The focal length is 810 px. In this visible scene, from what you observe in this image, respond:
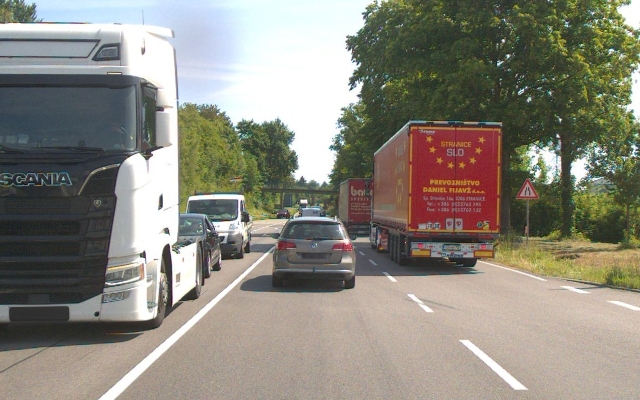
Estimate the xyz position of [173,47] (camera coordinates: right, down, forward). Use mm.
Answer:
(-2148, -2121, 11997)

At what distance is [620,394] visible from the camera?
7.12 metres

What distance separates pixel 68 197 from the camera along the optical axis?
9588 mm

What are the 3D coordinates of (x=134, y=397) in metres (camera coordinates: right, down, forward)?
(-1.55, 1.58, 6.84)

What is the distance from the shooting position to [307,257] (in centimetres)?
1606

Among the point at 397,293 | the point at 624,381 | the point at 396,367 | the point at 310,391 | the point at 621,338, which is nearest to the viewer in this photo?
the point at 310,391

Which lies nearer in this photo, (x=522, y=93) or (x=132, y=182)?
(x=132, y=182)

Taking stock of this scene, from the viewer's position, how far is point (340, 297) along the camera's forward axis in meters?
15.4

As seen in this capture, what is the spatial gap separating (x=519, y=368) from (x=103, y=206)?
5045 mm

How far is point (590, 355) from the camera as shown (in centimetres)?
909

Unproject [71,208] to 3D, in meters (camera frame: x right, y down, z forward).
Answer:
(-2.88, 0.10, 9.53)

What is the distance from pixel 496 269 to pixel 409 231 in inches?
132

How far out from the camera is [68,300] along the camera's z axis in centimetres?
964

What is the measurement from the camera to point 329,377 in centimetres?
769

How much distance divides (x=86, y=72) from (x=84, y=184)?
1.26 metres

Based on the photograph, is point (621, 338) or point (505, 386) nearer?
point (505, 386)

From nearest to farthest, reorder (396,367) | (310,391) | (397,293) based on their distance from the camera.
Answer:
1. (310,391)
2. (396,367)
3. (397,293)

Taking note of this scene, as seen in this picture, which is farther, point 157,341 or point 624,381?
point 157,341

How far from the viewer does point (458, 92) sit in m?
36.2

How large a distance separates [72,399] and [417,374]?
3.21 metres

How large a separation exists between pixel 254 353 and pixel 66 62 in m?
3.99

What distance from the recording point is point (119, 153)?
973 cm

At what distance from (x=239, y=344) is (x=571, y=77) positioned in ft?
114
